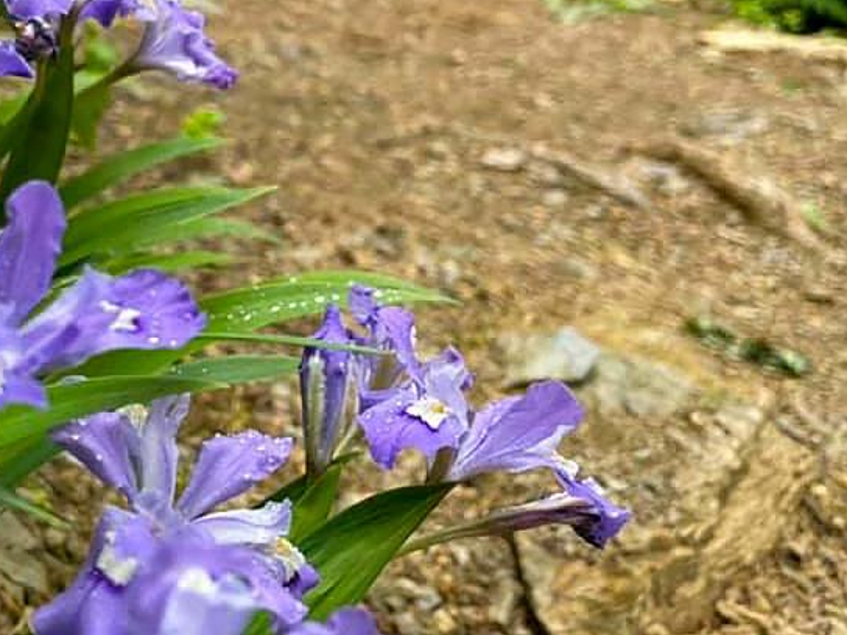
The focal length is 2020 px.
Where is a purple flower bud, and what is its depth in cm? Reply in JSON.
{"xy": [326, 392], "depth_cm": 41.7}
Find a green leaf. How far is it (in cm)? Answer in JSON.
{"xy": [119, 397], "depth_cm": 36.5}
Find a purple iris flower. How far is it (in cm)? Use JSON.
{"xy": [14, 291], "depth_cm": 33.9}
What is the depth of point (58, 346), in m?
0.332
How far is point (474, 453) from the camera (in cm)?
41.2
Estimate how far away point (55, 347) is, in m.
0.332
